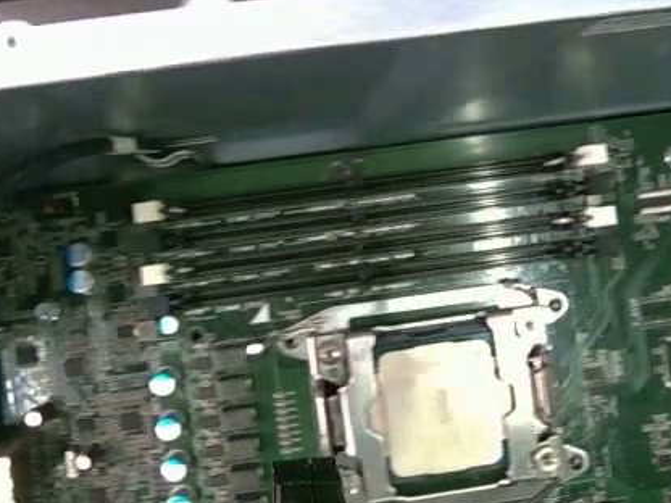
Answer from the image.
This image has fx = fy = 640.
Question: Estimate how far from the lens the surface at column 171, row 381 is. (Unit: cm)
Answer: 20.9cm.

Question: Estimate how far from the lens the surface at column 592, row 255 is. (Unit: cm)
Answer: 22.2cm.

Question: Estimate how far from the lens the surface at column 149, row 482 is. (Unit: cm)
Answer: 21.6cm.

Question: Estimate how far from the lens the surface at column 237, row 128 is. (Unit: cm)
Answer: 18.5cm.

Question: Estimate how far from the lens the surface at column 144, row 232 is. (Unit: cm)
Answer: 20.2cm.

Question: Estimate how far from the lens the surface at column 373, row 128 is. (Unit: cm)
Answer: 20.5cm.

